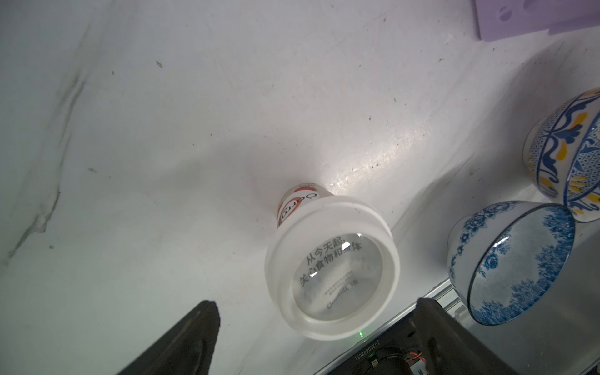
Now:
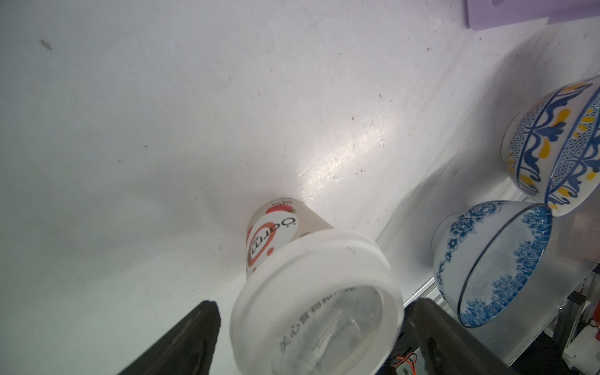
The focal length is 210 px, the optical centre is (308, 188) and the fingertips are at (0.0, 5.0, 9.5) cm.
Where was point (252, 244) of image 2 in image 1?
[282, 213]
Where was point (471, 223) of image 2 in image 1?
[483, 219]
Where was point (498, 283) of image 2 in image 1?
[518, 287]
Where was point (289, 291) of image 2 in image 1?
[306, 230]
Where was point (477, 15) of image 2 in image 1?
[488, 28]
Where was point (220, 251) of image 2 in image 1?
[256, 222]
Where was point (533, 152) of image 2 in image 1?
[551, 154]
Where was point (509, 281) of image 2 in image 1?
[530, 286]
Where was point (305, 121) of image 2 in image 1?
[329, 119]
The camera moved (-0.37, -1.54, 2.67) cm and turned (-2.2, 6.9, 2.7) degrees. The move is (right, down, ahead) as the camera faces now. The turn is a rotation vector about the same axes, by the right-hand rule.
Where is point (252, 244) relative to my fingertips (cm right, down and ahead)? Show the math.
Match in image 1: (282, 213)
Lens distortion: small
Without the rotation = (282, 213) rotated by (2.2, -6.9, -2.7) degrees = (257, 207)
Shift in y = 207 − 244 = -37 px
Pixels from centre = 207 − 188 = 19 px
Depth = (focal length × move down − pixels from centre × move ahead) / shift = (210 × (-1.54) − 19 × 2.67) / (-37) = (-323.4 − 50.73) / (-37) = -374.13 / (-37) = 10.1 cm
Right of the camera = (x − centre x) × depth / focal length = (252 − 308) × 10.1 / 210 = -2.7 cm
Down from the camera = (y − centre y) × depth / focal length = (244 − 188) × 10.1 / 210 = 2.7 cm
Offset = (right, down, depth) − fingertips = (-2.7, 2.7, 10.1) − (0.0, 5.0, 9.5) = (-2.7, -2.3, 0.6) cm
Between the fingers? no
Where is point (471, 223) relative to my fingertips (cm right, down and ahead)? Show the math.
Match in image 1: (483, 219)
Lens distortion: small
Without the rotation = (483, 219) rotated by (2.2, -6.9, -2.7) degrees = (444, 202)
Shift in x = 444 − 471 = -27 px
Pixels from centre = 444 − 308 = 136 px
Depth = (focal length × move right − pixels from centre × move ahead) / shift = (210 × (-0.37) − 136 × 2.67) / (-27) = (-77.7 − 363.12) / (-27) = -440.82 / (-27) = 16.3 cm
Right of the camera = (x − centre x) × depth / focal length = (471 − 308) × 16.3 / 210 = 12.7 cm
Down from the camera = (y − centre y) × depth / focal length = (223 − 188) × 16.3 / 210 = 2.7 cm
Offset = (right, down, depth) − fingertips = (12.7, 2.7, 16.3) − (0.0, 5.0, 9.5) = (12.7, -2.3, 6.8) cm
Between the fingers? no
